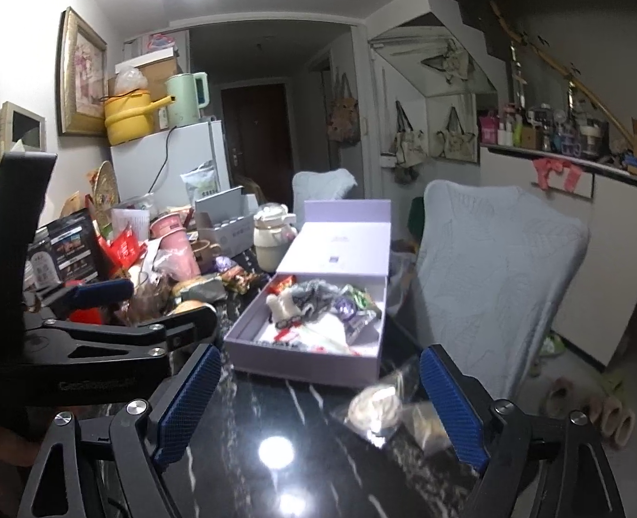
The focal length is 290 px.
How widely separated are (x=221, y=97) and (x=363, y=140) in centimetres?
249.1

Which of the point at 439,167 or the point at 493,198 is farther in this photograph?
the point at 439,167

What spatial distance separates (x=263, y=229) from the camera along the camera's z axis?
0.675 meters

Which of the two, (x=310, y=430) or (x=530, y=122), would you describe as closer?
(x=310, y=430)

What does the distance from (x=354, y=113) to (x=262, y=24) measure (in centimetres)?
104.9

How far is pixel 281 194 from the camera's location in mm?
4146

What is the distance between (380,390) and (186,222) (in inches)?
25.33

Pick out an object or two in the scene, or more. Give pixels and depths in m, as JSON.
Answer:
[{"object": "white puff", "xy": [376, 408], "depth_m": 0.302}, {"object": "tabletop", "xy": [280, 486], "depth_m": 0.236}]

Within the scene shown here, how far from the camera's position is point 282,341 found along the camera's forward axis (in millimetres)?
450

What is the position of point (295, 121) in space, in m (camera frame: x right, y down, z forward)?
(-0.324, -1.932, 3.762)

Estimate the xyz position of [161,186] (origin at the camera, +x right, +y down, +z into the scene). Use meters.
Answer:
(-0.666, -0.311, 1.081)

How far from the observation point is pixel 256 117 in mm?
3661

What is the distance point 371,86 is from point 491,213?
177.0cm

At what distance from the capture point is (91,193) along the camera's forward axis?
855mm

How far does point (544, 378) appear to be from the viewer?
1.028 metres

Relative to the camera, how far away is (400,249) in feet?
7.887

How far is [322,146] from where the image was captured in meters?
3.357

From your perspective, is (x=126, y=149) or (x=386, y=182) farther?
(x=386, y=182)
